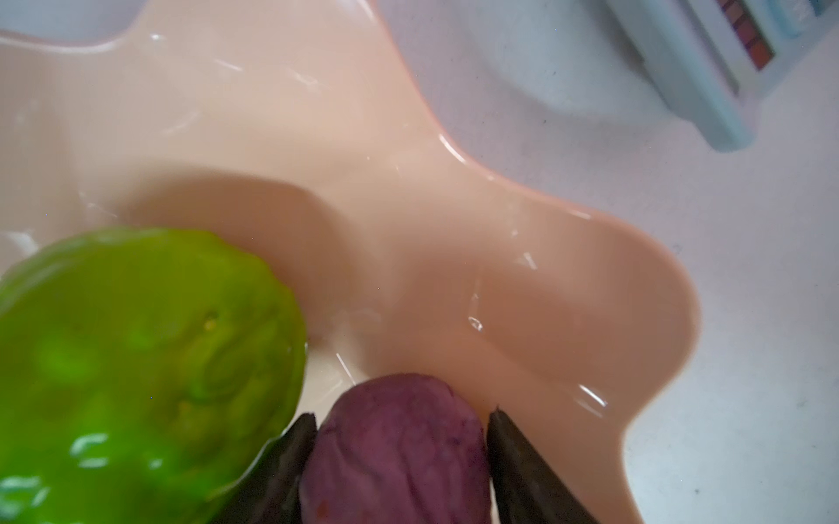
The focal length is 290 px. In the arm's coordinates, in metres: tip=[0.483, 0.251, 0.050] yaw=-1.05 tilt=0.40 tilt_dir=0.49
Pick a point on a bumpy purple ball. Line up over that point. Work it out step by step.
Bumpy purple ball: pixel (399, 444)
Going straight down, the gripper lands at: (400, 428)
Gap right in the image ≈ 0.000 m
Gap up in the image ≈ 0.009 m, ignoring height (the point only appears below the landing spot because of the viewpoint)
Image right, in the arm's axes = (cos(yaw), sin(yaw)) = (cos(-1.05), sin(-1.05)) = (0.498, -0.867)
Image up, in the arm's axes = (-sin(yaw), cos(yaw)) = (0.867, 0.498)
Move = gap right × image right + gap up × image up = 0.000 × (0.498, -0.867) + 0.009 × (0.867, 0.498) = (0.008, 0.004) m
Goal = tip + move = (0.483, 0.251) + (0.008, 0.004) = (0.491, 0.255) m
Distance to move = √(0.008² + 0.004²) = 0.009 m
Lined up to begin with (within 0.02 m)? 0.009 < 0.02, so yes
